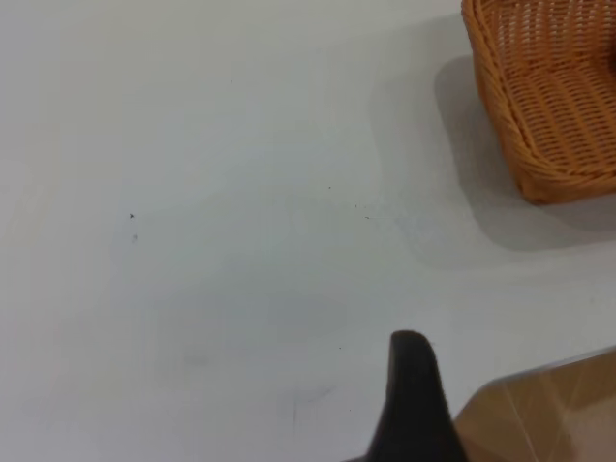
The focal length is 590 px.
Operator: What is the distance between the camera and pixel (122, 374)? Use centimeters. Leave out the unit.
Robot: 39.6
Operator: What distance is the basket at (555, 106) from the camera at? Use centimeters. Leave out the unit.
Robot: 47.0
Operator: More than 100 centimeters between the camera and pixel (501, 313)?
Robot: No.
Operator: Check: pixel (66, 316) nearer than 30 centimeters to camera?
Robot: No.
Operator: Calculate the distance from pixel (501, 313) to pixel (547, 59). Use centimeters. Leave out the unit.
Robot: 21.8
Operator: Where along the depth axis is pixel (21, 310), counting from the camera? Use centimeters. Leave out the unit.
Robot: 42.3
